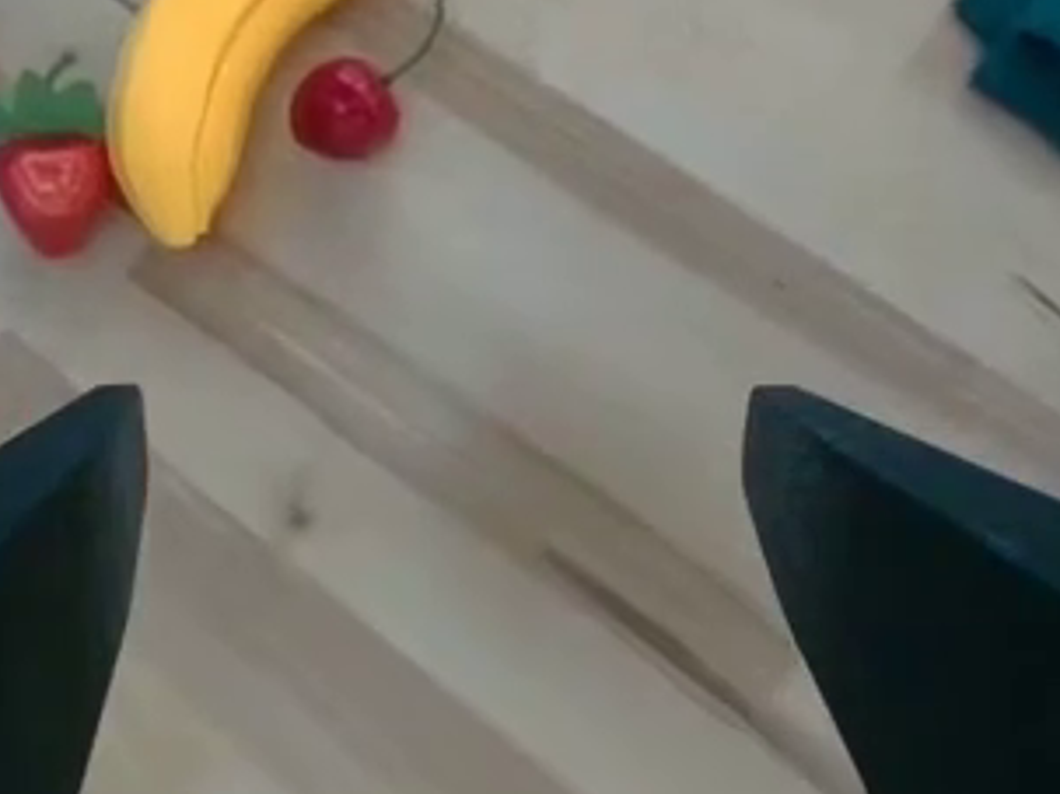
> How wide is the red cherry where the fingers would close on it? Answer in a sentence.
I'd put it at 25 millimetres.
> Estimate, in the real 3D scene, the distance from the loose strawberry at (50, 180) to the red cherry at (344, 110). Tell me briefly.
Looks like 73 millimetres.
